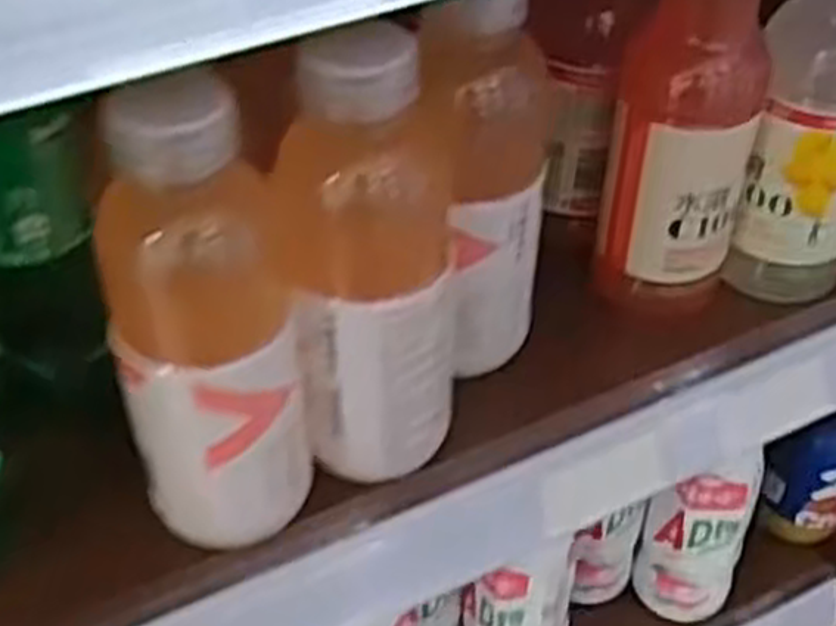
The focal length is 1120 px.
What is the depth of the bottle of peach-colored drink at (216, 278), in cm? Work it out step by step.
Edge pixels: (163, 78), (234, 547)
True size ≈ 16.6 cm
Size in the image = sqrt((234 - 163)^2 + (547 - 78)^2) = 474 px
Depth = focal length * true size / size in the image = 1120 * 16.6 / 474 = 39.2 cm
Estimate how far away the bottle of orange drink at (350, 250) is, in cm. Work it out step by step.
Edge pixels: (336, 29), (407, 473)
True size ≈ 17.0 cm
Size in the image = sqrt((407 - 336)^2 + (473 - 29)^2) = 450 px
Depth = focal length * true size / size in the image = 1120 * 17.0 / 450 = 42.3 cm
